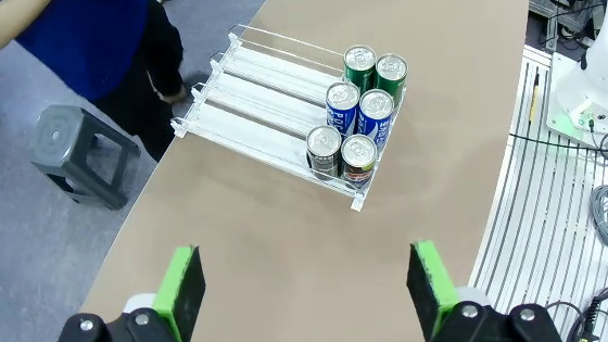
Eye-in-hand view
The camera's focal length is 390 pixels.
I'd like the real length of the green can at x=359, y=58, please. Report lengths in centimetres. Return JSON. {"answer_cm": 7.4}
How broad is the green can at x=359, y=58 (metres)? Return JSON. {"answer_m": 0.047}
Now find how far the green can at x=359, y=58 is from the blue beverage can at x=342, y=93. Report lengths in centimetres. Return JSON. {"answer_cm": 7.3}
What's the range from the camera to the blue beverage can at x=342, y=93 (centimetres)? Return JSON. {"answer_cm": 58.5}
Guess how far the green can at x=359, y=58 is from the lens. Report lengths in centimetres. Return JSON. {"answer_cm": 61.3}
